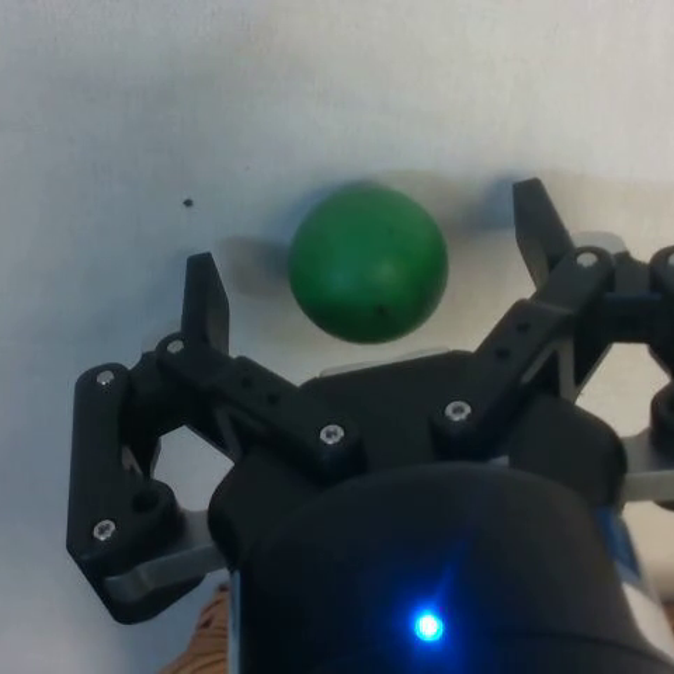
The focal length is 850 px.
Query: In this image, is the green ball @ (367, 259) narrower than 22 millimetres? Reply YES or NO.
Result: NO
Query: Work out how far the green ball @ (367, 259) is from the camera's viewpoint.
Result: It's 21.6 centimetres away.
